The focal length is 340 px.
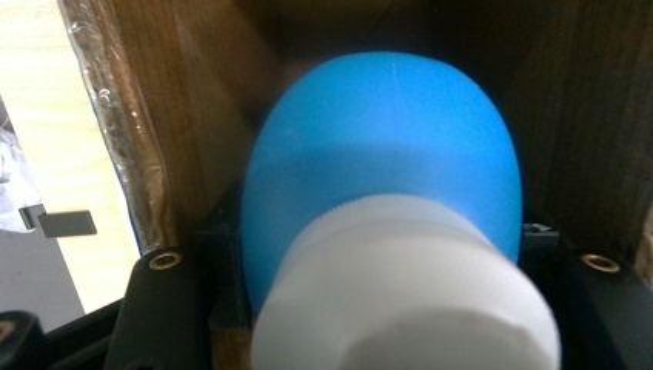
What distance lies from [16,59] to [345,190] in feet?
0.939

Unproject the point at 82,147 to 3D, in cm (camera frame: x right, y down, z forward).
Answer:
(-18.7, -2.9, 25.3)

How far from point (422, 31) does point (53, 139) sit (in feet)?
0.913

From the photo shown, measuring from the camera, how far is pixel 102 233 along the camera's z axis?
280 mm

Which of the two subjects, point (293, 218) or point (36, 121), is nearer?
point (293, 218)

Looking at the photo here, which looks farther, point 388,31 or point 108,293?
point 108,293

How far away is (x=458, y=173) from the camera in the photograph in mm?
80

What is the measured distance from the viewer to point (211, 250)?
0.089 meters

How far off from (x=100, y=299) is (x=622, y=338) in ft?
1.197

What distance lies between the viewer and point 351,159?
3.06 inches

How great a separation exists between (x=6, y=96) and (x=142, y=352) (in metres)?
0.289

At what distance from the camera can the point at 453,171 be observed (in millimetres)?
80

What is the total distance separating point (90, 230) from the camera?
0.278 metres

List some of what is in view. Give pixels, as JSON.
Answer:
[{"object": "white cap", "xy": [398, 270]}]

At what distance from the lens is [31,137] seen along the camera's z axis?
0.254 meters

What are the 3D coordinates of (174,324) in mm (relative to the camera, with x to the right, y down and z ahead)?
(-30, 28, 66)

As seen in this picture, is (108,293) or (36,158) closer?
(36,158)

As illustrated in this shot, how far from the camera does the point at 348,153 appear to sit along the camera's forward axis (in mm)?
78
